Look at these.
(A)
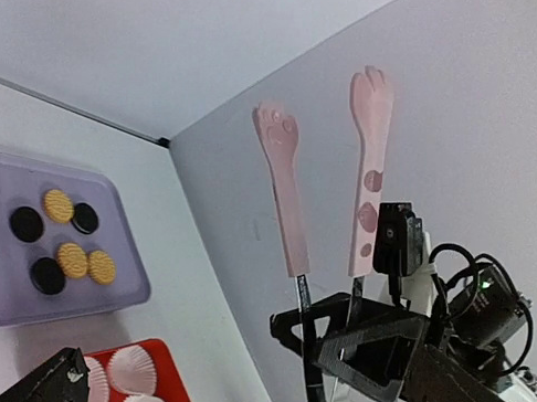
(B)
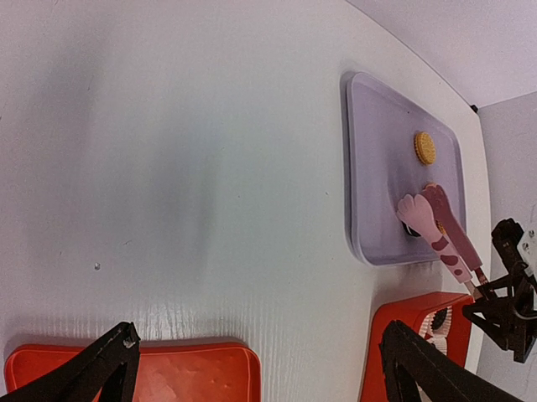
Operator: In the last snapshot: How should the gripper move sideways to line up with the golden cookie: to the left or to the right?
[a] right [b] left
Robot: [a]
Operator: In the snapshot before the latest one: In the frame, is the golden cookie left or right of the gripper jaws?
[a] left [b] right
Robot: [a]
